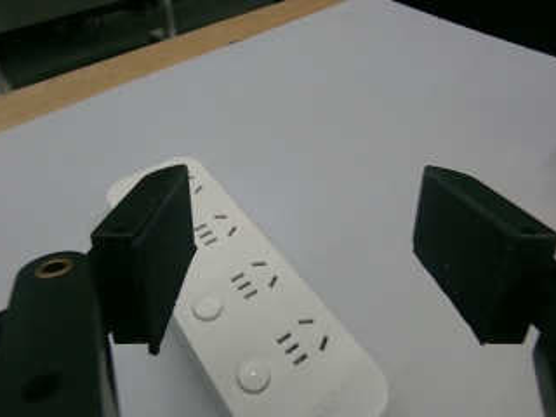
What distance is there between the spot at pixel (x=153, y=131) and the white oblong plastic power strip @ (x=258, y=304)?
1) 22 cm 2) 11 cm 3) 16 cm 4) 31 cm
1
How far is the spot at pixel (x=485, y=357) away from the spot at pixel (x=28, y=143)?
1) 22 cm 2) 38 cm 3) 13 cm
2
Tell me how far into the scene the white oblong plastic power strip @ (x=258, y=304) sits, measured from the camera.
1) 33 cm 2) 12 cm 3) 55 cm 4) 20 cm
4
